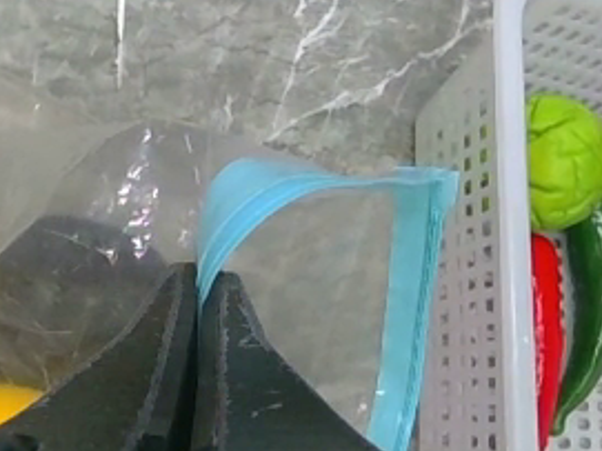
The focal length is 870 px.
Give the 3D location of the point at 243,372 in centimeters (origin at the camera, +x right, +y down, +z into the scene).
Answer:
(-0.7, 1.6, 9.8)

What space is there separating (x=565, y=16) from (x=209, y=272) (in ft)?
0.980

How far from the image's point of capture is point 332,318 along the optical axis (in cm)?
40.0

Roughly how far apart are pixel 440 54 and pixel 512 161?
0.500ft

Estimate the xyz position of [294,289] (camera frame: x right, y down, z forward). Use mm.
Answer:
(-3, 28, 392)

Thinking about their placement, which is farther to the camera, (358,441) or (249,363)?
(249,363)

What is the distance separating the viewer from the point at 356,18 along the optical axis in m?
0.442

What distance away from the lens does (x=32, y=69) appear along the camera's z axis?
347 mm

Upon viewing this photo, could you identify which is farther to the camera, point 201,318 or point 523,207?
point 523,207

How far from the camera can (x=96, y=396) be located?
89 mm

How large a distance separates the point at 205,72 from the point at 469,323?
0.523ft

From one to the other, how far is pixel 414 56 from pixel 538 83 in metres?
0.065

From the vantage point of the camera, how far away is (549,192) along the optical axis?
407mm

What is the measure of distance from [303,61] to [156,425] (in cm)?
35.3

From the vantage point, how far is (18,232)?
1.062 ft

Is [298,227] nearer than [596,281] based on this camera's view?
Yes

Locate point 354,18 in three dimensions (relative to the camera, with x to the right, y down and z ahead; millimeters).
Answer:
(27, -105, 441)

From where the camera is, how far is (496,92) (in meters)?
0.341

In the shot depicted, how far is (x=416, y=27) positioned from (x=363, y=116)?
67mm

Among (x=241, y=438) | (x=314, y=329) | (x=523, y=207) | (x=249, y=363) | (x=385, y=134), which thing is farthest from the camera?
(x=385, y=134)

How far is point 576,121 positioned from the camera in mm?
414

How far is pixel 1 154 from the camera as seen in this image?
334mm

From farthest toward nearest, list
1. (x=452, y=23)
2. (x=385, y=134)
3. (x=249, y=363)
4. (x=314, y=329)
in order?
(x=452, y=23), (x=385, y=134), (x=314, y=329), (x=249, y=363)
